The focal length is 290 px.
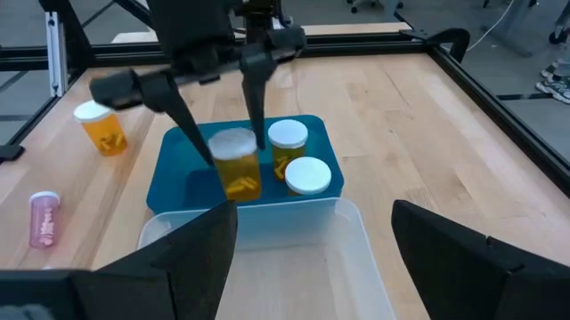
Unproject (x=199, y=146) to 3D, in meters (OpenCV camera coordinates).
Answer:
(-0.076, -0.013, 0.253)

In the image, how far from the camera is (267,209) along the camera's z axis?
0.259 metres

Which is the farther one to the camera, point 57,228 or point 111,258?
point 57,228

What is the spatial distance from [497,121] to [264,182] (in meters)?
0.369

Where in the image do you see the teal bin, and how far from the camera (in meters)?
[178, 173], 0.341 meters

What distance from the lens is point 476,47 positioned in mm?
2621

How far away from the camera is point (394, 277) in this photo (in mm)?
274

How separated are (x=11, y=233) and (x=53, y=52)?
0.362 m

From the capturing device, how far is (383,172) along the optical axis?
1.219ft

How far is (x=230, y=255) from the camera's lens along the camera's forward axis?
9.6 centimetres

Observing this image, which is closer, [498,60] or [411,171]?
[411,171]

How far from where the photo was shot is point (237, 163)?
252 millimetres

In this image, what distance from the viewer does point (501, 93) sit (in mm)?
2066

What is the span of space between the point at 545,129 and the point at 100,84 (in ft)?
7.705

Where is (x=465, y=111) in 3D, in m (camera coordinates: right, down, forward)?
(0.292, -0.081, 0.466)

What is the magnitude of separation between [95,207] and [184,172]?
4.27 inches

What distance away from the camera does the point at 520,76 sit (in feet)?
7.363
